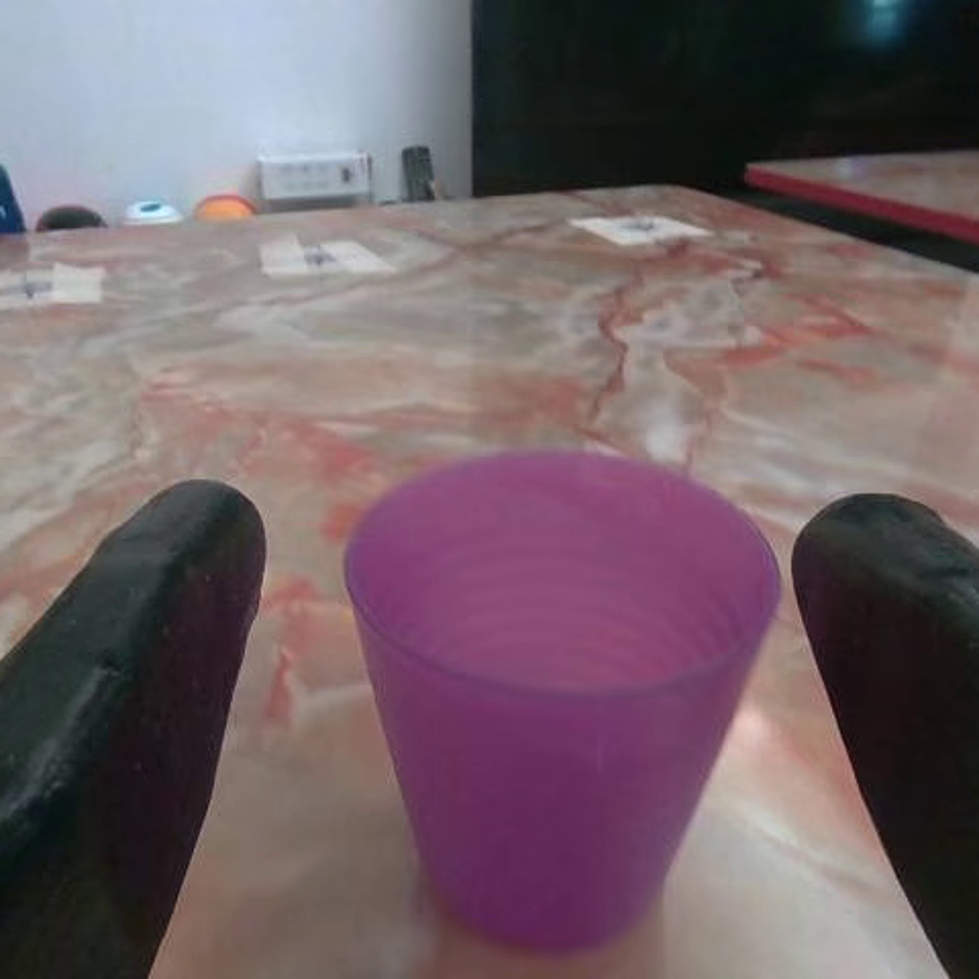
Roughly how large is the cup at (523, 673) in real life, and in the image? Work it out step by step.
True span ≈ 9.5 cm
Edges: (436, 891), (610, 458)
Apparent span = √((610 − 436)² + (891 − 458)²) = 467 px
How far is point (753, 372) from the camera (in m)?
0.43
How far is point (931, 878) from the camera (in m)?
0.07
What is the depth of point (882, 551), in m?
0.09
